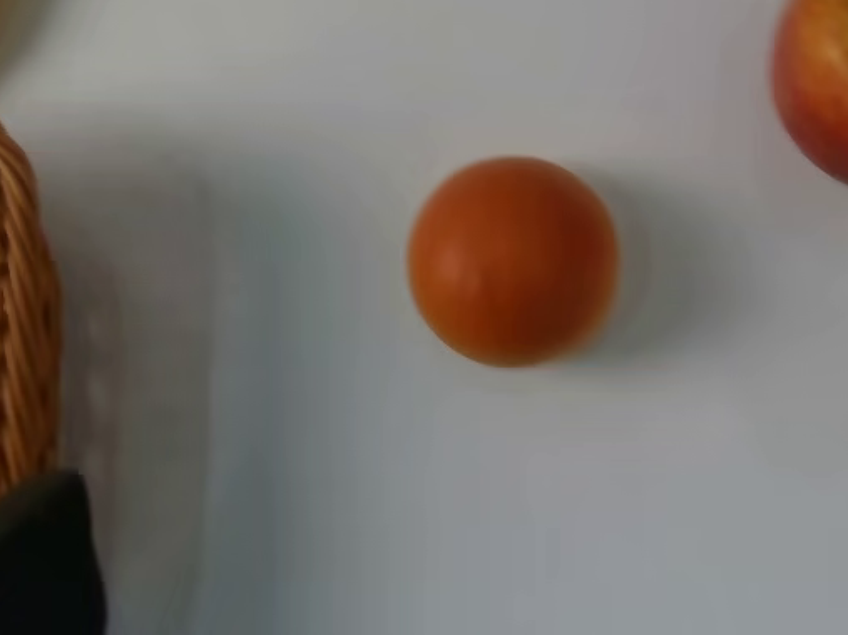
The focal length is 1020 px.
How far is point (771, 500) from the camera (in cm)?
35.9
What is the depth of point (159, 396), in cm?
38.6
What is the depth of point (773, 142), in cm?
36.7
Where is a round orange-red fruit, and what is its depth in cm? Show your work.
Pixel: (512, 259)
Edge pixels: (512, 157), (512, 366)
Span in the image = 366 − 157 = 209 px
Real span ≈ 6.9 cm
Distance from the camera = focal length × real span / span in the image = 1020 × 6.9 / 209 = 33.7 cm
